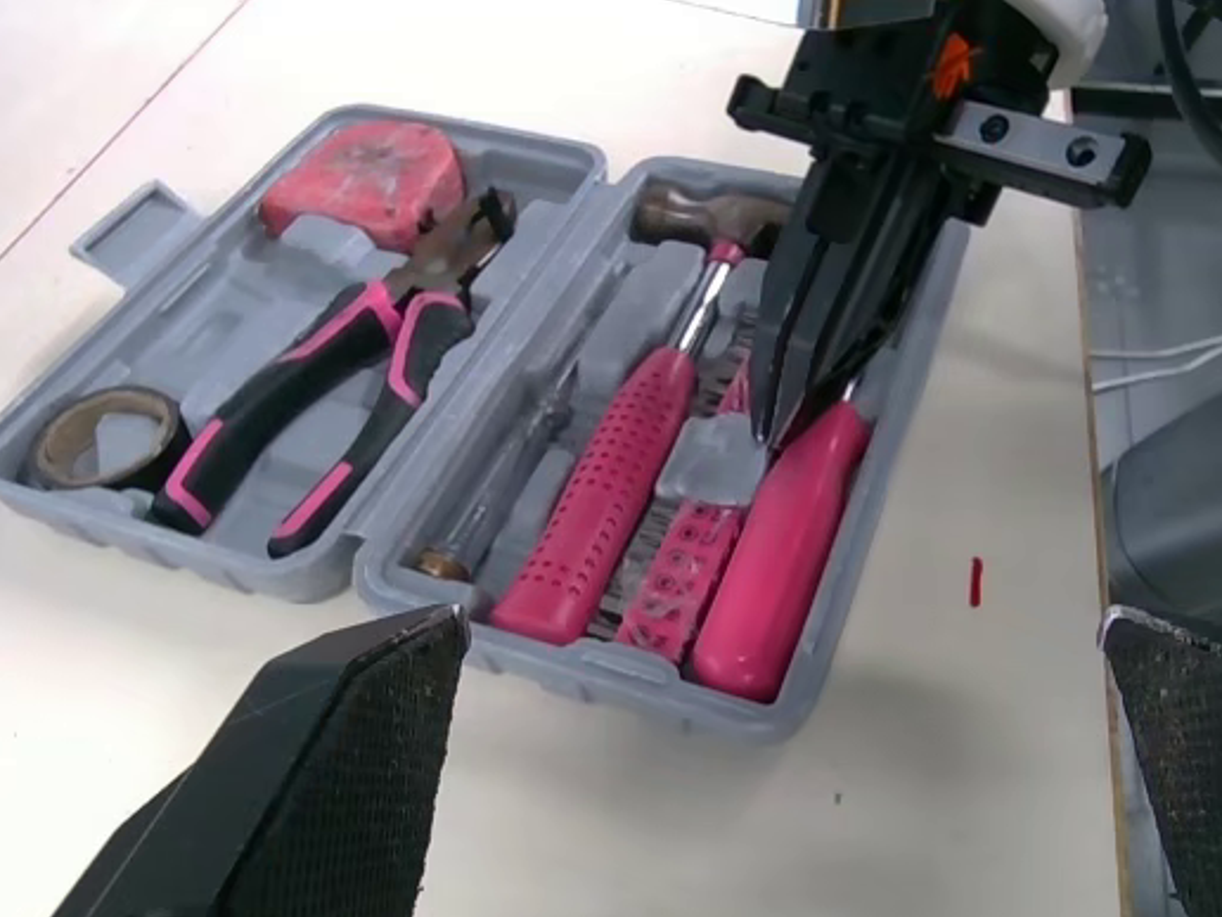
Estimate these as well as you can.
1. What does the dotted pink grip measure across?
22 mm
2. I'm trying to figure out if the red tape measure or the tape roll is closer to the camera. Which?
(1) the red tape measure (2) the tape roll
2
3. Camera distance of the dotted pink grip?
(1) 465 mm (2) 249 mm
2
